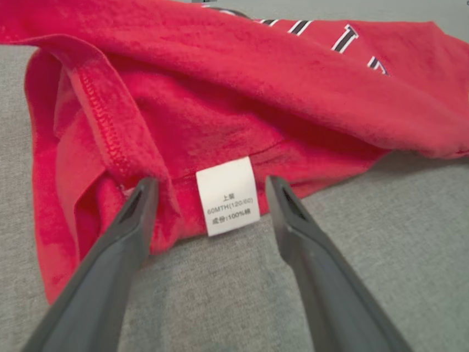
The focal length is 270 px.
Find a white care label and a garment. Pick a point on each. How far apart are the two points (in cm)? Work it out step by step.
White care label: at (227, 195), depth ~ 11.8 cm
Garment: at (219, 81), depth ~ 11.2 cm
Offset in the image plane ~ 4.8 cm
Depth offset = 11.8 - 11.2 = 0.6 cm
Total distance = sqrt(offset in the image plane**2 + depth offset**2) = sqrt(4.8**2 + 0.6**2) = 4.8 cm
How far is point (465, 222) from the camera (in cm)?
15.7
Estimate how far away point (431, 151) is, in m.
0.143
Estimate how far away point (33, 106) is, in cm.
14.2
